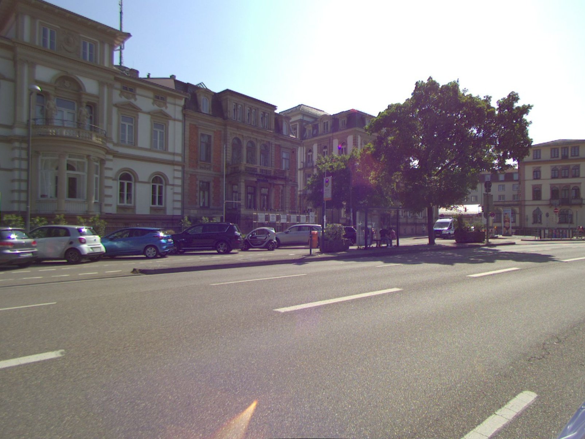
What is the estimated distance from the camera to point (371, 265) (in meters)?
12.4

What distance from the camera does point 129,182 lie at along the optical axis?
93.7ft

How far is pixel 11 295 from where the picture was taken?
802 cm

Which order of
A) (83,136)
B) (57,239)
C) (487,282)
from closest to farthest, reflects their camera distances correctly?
(487,282) → (57,239) → (83,136)

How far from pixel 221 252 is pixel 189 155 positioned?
48.3ft

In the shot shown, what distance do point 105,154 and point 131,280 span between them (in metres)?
19.5

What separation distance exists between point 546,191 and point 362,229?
203 ft

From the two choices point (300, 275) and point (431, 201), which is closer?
point (300, 275)

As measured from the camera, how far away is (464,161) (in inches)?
904

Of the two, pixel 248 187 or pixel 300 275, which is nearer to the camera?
pixel 300 275

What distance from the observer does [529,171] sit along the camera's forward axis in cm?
6596

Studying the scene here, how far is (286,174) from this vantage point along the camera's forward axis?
37.0 m

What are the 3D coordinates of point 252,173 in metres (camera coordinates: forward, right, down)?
(33.90, -3.72, -4.15)

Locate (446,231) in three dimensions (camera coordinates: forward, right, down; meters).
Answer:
(41.11, 17.83, 1.33)

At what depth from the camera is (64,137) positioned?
74.4 feet

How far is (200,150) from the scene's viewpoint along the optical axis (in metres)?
33.2

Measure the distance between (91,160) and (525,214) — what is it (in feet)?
232

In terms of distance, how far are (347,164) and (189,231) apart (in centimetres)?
2533

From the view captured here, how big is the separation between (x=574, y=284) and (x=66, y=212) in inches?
998

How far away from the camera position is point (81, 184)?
2515 cm

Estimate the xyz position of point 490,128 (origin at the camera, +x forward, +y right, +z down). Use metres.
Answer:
(20.49, 11.51, -5.10)

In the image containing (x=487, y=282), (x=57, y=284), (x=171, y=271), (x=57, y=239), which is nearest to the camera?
(x=487, y=282)

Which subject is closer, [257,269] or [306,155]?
[257,269]
